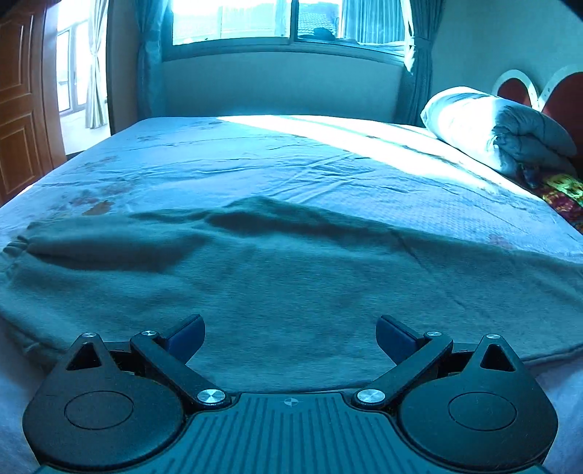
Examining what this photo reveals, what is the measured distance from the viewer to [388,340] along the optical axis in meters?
0.121

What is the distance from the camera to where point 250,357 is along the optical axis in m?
0.161

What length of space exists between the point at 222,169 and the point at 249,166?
0.051 metres

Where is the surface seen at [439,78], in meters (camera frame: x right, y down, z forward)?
(0.980, -1.155, 1.327)

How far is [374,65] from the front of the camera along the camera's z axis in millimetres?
1392

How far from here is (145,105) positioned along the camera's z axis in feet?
4.180

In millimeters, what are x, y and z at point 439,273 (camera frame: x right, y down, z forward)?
(147, 20, 244)

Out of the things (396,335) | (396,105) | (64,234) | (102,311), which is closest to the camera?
(396,335)

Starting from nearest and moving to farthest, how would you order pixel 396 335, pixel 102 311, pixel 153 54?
pixel 396 335 → pixel 102 311 → pixel 153 54

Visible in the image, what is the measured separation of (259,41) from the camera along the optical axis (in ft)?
4.259

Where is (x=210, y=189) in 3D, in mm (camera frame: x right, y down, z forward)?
(-125, -99, 398)

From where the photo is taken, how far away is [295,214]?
293 millimetres

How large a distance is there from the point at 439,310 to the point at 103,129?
382.0 cm

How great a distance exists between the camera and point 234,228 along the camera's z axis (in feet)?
0.908

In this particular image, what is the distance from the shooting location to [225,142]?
2.124 ft

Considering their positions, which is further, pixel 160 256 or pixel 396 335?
pixel 160 256

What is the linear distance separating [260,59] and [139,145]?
1.092 meters

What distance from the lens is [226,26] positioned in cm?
133.7

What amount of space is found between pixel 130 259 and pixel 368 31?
238.2 centimetres

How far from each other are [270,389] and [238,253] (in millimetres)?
127

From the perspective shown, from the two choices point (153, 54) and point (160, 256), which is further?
point (153, 54)

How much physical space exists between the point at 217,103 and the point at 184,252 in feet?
5.092

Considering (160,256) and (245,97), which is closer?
(160,256)
